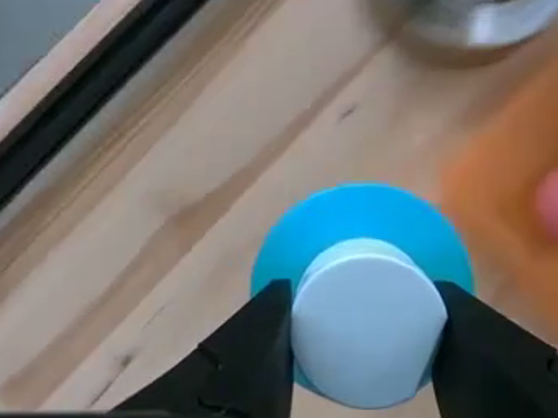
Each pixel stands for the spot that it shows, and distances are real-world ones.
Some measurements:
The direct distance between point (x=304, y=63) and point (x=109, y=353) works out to 8.2 inches.
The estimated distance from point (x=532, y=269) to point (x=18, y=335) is 12.1 inches.
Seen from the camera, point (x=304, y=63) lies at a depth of 12.8 inches.
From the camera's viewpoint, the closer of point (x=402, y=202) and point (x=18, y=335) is point (x=402, y=202).
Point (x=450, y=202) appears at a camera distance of 12.6 inches.
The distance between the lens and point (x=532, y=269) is 12.5 inches.
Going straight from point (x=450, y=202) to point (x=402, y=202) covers 8.7 inches.
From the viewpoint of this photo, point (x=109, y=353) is 12.3 inches away.
